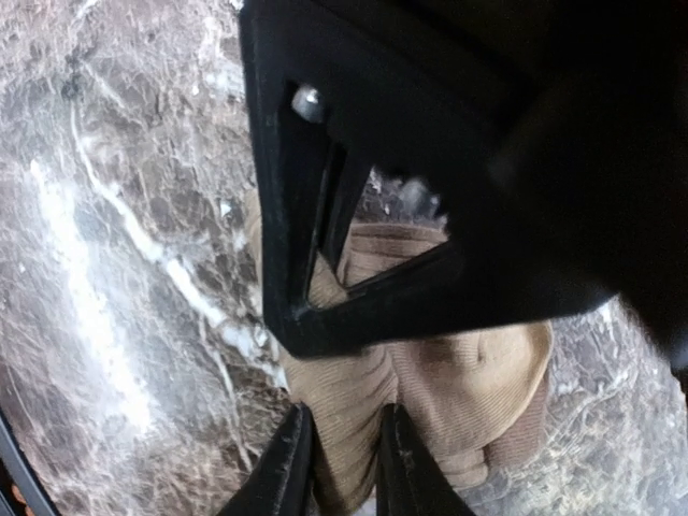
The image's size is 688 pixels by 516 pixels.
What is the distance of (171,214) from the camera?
0.324 ft

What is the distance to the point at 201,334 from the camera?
9.8cm

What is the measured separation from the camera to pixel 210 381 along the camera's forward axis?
9.7cm

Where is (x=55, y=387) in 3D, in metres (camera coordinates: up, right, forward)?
(-0.038, -0.082, 0.083)

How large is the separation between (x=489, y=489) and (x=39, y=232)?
18.2cm

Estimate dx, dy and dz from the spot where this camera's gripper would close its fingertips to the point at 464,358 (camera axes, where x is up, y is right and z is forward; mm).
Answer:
(-1, 40, 26)

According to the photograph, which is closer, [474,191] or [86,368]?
[474,191]

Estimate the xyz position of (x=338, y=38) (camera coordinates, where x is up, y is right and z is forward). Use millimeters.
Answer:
(22, 0, 33)

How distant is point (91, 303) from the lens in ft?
0.29

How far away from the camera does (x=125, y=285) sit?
0.304 ft

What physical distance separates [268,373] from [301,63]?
0.09 m

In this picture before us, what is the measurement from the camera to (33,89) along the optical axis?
0.285 ft

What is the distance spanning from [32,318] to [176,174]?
6.2cm

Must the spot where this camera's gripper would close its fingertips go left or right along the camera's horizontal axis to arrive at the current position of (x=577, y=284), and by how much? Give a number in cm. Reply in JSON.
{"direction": "right", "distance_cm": 2.2}

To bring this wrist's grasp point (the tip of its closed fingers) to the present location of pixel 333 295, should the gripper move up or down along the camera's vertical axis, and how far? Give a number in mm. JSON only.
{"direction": "up", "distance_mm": 22}

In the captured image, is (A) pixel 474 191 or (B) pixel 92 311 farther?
(B) pixel 92 311

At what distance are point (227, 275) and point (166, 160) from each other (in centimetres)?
3.9

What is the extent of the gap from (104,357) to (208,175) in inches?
2.41

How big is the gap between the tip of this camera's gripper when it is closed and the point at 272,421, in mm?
33

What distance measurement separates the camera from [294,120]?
0.162 feet

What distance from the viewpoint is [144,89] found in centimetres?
9.9

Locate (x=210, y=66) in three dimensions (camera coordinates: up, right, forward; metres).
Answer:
(0.064, -0.041, 0.106)

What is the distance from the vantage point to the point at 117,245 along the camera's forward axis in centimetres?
9.3

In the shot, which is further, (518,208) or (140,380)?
(140,380)

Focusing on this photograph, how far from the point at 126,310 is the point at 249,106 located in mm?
72
